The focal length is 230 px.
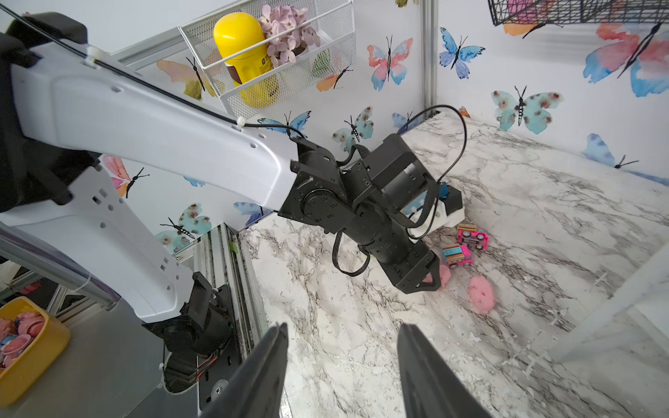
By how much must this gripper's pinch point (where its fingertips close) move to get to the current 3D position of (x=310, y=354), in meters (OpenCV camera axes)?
(-0.043, 0.173, 0.286)

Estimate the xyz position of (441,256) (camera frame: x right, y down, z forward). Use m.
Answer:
(0.191, 0.083, 0.425)

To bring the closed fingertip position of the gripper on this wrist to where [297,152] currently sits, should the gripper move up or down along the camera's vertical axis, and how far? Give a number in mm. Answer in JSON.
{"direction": "up", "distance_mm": 101}

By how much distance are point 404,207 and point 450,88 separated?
0.59 m

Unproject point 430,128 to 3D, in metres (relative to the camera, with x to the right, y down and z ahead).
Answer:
(0.282, -0.219, 0.697)

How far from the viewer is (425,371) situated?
74 millimetres

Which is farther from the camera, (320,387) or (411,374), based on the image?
(320,387)

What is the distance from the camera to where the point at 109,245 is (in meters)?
0.22

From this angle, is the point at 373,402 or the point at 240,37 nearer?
the point at 373,402

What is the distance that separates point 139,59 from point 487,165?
724 mm

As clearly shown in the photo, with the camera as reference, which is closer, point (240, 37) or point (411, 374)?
point (411, 374)

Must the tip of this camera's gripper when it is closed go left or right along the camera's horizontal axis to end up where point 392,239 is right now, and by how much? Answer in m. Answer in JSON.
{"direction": "right", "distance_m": 0.066}

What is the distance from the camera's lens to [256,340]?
423mm

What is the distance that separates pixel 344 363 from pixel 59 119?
393 millimetres

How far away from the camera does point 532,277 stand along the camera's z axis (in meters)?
0.36

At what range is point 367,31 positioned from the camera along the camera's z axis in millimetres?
596

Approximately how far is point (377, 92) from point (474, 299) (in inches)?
22.46

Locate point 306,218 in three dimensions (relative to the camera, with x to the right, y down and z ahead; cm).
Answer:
(-2.9, 1.0, 22.6)

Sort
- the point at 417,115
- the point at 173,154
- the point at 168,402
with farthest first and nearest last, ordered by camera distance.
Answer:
the point at 417,115, the point at 168,402, the point at 173,154

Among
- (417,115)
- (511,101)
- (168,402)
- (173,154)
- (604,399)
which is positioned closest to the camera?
(173,154)

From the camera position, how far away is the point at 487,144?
0.59m

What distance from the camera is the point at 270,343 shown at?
3.29 inches

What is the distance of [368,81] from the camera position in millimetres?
665

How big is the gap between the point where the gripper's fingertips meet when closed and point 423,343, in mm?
33

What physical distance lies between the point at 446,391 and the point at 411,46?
2.566 feet

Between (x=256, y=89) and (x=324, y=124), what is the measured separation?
29.9cm

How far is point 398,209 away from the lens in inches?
9.87
